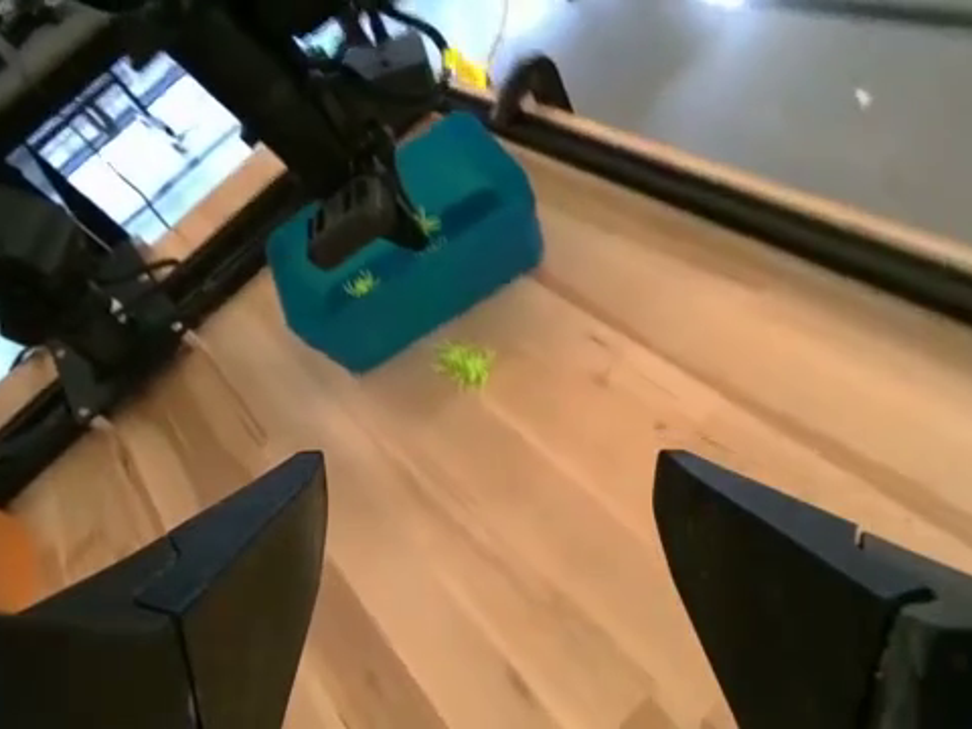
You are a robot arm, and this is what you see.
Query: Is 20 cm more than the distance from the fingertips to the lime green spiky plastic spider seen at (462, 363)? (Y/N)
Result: N.
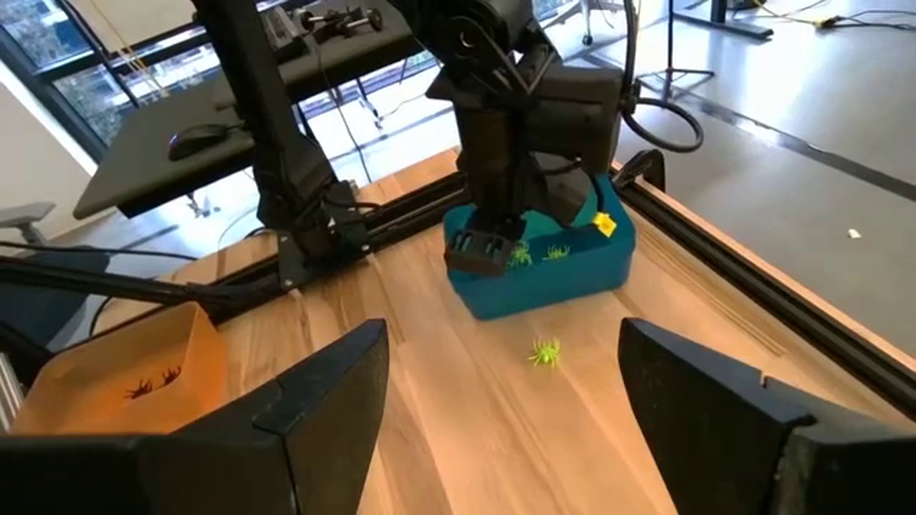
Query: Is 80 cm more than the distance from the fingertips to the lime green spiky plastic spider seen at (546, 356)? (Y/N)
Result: Y.
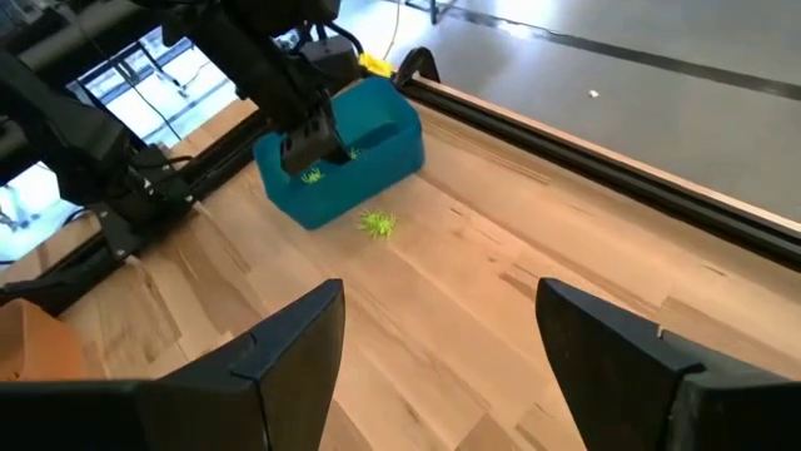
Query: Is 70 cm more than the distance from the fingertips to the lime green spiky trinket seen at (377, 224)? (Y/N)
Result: Y.
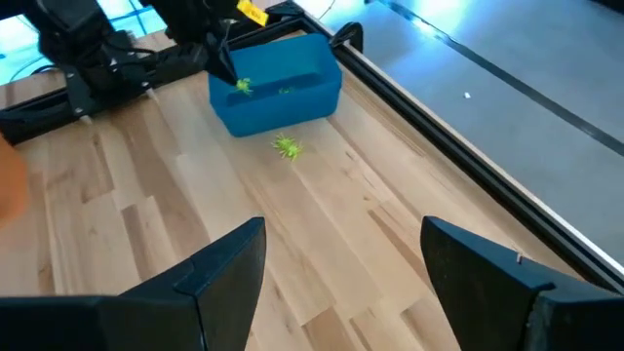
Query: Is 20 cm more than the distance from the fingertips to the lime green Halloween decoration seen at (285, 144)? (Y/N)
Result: N.
